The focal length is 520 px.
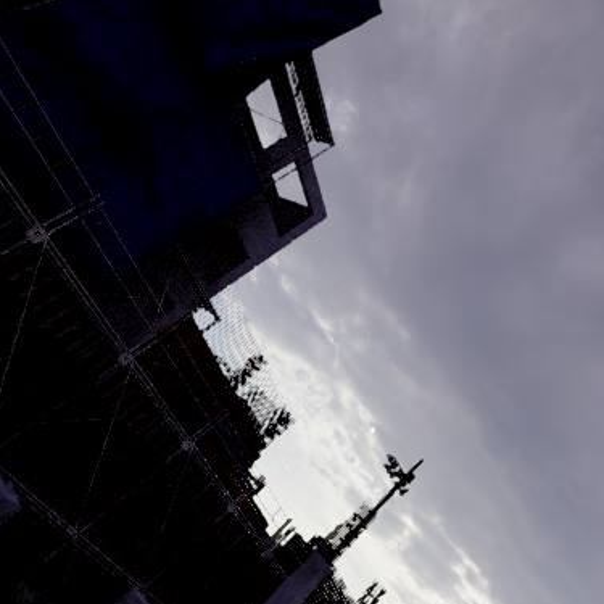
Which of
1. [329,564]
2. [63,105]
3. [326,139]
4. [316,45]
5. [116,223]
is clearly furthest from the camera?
[326,139]

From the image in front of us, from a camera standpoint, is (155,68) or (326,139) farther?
(326,139)

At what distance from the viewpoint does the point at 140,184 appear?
17568mm

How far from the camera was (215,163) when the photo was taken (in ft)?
62.3

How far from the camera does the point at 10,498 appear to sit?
344 inches

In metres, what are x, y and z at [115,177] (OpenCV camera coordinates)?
(-5.96, -3.99, 16.98)

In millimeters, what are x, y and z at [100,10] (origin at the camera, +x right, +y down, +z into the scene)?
(-5674, -8281, 15068)

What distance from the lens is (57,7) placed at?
47.3 feet

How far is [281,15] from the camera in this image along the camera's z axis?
18.2 metres

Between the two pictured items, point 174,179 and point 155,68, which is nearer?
point 155,68

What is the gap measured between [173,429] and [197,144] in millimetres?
9887

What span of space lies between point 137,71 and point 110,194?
3.87 meters

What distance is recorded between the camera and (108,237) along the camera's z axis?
17574mm

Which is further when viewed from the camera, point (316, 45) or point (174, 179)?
point (316, 45)

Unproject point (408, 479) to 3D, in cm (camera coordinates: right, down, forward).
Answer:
(696, 1151, 3311)

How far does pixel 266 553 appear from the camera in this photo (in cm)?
2129

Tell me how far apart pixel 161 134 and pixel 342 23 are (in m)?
8.47

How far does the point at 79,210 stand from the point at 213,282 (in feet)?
24.0

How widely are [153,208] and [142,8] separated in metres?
6.02

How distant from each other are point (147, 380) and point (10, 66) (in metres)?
9.15

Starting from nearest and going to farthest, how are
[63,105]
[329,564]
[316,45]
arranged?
[63,105] → [329,564] → [316,45]

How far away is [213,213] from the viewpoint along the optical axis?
19675 mm

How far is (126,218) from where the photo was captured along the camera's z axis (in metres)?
17.7
